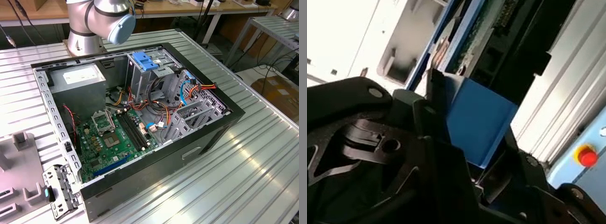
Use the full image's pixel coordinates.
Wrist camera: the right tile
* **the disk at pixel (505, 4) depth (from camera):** 125 millimetres
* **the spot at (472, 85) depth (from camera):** 122 millimetres
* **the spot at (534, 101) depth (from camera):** 556 millimetres
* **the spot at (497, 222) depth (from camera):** 87 millimetres
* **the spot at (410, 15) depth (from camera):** 465 millimetres
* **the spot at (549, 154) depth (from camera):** 603 millimetres
